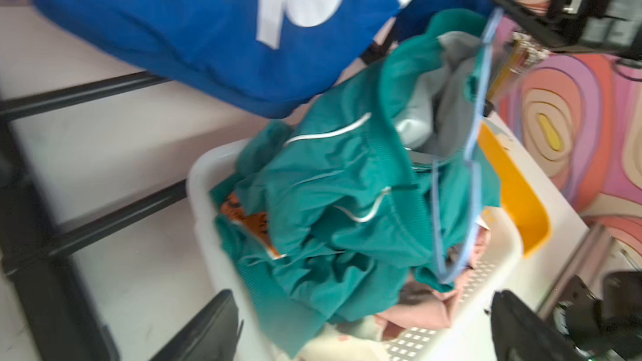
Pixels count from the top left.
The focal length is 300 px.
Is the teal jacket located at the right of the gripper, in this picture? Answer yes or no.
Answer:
No.
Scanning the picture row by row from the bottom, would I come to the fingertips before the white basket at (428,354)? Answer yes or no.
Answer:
No.
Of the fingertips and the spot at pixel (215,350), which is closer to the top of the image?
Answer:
The fingertips are nearer the top of the image than the spot at pixel (215,350).
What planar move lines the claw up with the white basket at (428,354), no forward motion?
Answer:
The sideways and vertical offset from the gripper's axis to the white basket is 6.2 centimeters to the right and 19.9 centimeters down.
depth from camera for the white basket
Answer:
The z-distance from the camera to the white basket is 27.1 centimeters.
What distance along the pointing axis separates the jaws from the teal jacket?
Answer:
Measured along the approach axis, the fingertips are short of the teal jacket by 12.1 centimeters.
